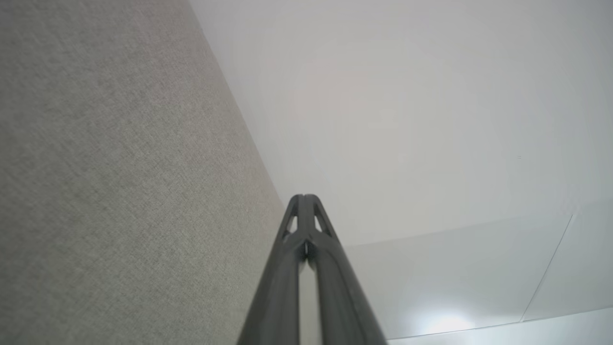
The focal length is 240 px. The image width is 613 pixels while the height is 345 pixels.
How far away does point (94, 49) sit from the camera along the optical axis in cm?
16.3

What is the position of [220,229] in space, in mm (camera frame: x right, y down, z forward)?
(-92, 71, 255)

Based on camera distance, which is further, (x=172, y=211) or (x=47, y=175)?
(x=172, y=211)

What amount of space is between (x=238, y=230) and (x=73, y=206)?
17.6 cm

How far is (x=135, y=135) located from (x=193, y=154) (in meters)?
0.065

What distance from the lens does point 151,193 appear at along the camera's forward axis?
18.2 centimetres

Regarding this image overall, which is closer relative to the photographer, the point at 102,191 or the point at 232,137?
the point at 102,191

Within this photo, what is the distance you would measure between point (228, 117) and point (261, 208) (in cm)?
15.1

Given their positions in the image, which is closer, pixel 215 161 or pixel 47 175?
pixel 47 175

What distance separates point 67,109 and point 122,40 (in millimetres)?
87

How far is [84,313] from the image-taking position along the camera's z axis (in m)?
0.127

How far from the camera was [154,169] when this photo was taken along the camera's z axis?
0.190m

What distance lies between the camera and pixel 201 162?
0.251 meters

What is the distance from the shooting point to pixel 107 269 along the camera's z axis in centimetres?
14.3

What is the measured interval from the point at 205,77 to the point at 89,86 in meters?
0.173

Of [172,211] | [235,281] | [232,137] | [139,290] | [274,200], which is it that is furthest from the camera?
[274,200]

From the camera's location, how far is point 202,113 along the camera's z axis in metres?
0.278

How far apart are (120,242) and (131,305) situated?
0.145 feet

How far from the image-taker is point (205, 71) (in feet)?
1.040

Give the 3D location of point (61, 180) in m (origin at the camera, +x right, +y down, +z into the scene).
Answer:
(-0.140, 0.009, 0.128)

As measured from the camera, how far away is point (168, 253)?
18.7 centimetres

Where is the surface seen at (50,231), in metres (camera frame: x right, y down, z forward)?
(-0.138, 0.036, 0.120)

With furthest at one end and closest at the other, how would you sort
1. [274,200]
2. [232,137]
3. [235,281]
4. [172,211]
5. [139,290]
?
[274,200] → [232,137] → [235,281] → [172,211] → [139,290]
